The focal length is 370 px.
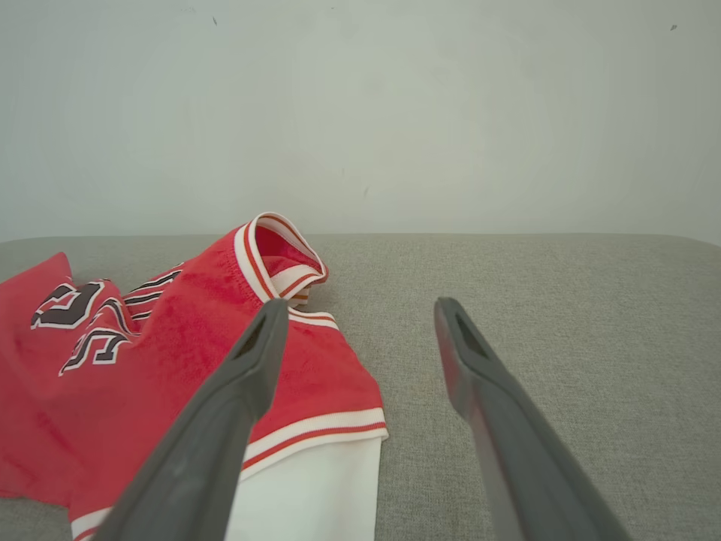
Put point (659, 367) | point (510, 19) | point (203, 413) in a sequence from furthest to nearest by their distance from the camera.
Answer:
point (510, 19) → point (659, 367) → point (203, 413)

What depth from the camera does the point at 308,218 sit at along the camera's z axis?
2.012 feet

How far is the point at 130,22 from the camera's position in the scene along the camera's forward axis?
19.87 inches

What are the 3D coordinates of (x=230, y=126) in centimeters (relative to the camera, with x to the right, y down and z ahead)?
(-19.3, -21.5, 55.6)

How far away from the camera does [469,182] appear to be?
53.3 centimetres

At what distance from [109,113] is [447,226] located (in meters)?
0.56

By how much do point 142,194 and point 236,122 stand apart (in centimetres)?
23.7

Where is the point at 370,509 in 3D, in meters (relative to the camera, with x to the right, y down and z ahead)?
(0.005, 0.117, 0.179)

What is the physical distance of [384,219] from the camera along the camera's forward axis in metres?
0.59

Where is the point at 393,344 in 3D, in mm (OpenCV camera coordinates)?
(24, 53, 266)

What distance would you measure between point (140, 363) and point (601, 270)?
14.46 inches

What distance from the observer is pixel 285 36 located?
1.569 ft

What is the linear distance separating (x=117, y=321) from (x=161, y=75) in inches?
18.30

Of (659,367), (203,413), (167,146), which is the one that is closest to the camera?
(203,413)

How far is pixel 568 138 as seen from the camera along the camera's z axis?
0.48 metres

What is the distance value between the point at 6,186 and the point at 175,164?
38.7cm

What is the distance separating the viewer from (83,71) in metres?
0.55

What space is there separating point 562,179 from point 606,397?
0.38 metres

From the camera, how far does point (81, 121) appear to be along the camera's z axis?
0.60m

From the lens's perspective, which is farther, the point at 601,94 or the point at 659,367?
the point at 601,94

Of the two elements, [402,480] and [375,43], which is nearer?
[402,480]

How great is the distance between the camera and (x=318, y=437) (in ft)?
0.66

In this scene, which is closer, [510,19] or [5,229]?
[510,19]
